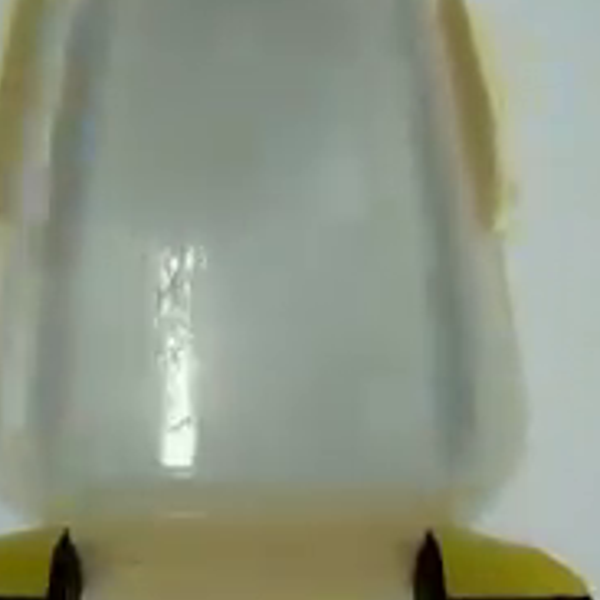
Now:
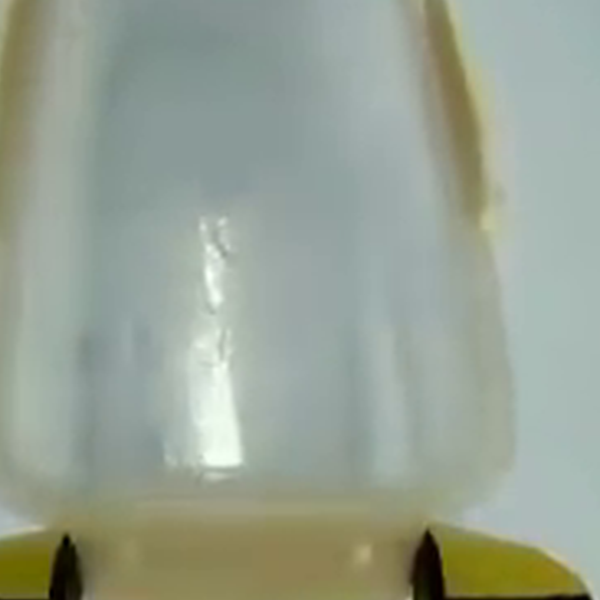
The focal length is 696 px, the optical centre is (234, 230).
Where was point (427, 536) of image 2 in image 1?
on the gripper
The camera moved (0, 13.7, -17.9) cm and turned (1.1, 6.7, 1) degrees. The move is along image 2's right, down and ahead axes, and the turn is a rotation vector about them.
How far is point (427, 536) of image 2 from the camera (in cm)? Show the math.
In image 1: it moves with the camera, so can't triangulate
Depth ≈ 10.5 cm
